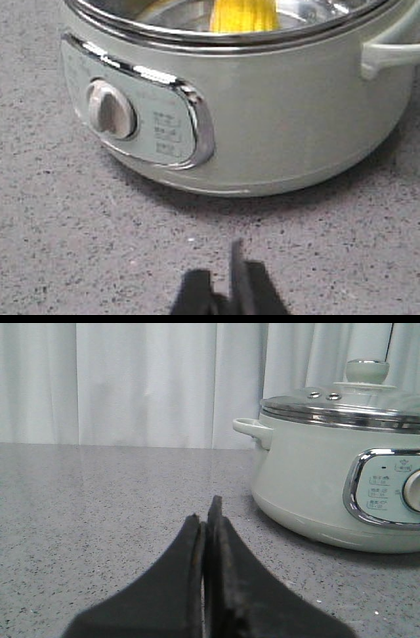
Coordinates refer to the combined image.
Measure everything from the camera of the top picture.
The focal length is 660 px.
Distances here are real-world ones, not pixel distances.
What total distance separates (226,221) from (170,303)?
0.070 meters

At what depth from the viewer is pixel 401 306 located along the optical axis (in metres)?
0.387

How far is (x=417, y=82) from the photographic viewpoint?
1.732 feet

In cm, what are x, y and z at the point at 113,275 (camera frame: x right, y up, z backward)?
(-6.0, -7.3, -41.6)

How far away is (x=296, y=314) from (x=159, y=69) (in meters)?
0.162

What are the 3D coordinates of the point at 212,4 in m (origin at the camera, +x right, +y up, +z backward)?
(0.002, 0.122, -0.524)

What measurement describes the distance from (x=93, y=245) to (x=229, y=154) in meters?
0.113

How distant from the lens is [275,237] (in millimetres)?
428

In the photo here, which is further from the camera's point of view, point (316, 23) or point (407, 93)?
point (407, 93)

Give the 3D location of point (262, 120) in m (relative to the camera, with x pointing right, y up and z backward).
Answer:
(0.030, 0.021, -0.377)

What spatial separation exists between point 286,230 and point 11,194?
0.641ft

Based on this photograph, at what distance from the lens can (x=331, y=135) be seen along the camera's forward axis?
39.8 cm

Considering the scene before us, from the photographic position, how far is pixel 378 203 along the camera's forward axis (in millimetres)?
442

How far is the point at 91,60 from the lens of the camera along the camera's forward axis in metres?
0.387

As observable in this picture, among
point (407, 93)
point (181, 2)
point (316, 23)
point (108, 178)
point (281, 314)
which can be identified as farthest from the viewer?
point (181, 2)

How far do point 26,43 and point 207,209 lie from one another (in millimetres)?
269

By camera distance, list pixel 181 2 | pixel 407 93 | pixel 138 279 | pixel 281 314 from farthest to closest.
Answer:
pixel 181 2
pixel 407 93
pixel 138 279
pixel 281 314

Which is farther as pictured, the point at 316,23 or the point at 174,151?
the point at 174,151

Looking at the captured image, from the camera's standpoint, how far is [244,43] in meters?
0.347

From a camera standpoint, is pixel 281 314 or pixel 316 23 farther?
pixel 316 23

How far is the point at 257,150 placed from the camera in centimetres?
39.2

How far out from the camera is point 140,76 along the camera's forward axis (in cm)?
37.0

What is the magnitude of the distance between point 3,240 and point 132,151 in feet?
0.364
